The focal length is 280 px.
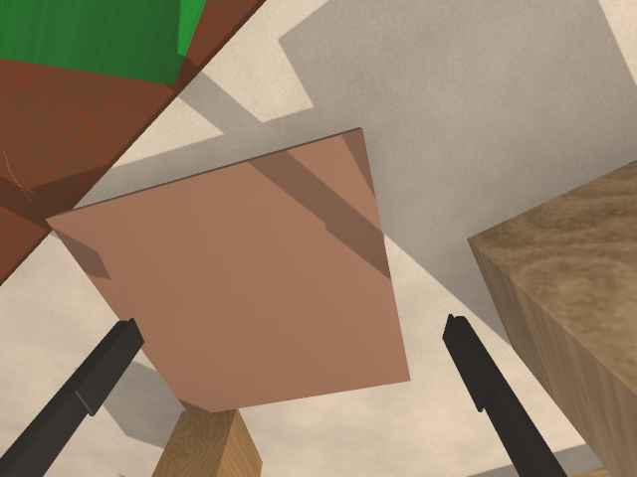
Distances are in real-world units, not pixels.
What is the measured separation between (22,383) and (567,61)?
25.7cm

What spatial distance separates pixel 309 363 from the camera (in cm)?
11.8

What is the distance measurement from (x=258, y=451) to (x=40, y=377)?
119mm

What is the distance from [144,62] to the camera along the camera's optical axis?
6.5 centimetres

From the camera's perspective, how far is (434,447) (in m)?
0.155

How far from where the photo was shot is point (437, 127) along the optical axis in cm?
8.5

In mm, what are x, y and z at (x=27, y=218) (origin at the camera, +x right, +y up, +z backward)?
(-107, 7, -102)

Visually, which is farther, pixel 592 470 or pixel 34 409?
pixel 592 470

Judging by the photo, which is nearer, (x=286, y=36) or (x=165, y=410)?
(x=286, y=36)

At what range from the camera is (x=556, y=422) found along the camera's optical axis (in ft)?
0.472

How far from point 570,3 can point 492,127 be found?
32 mm

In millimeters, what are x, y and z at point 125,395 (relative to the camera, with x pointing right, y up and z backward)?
(-98, -80, -141)

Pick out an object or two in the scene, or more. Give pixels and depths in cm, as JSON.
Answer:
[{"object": "tile", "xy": [252, 276], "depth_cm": 10.0}]

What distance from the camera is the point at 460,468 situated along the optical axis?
16.4cm

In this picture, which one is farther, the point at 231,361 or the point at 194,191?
the point at 231,361

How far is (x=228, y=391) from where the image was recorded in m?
0.127

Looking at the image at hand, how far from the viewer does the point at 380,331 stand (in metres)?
0.110

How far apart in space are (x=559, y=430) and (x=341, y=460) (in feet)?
0.390
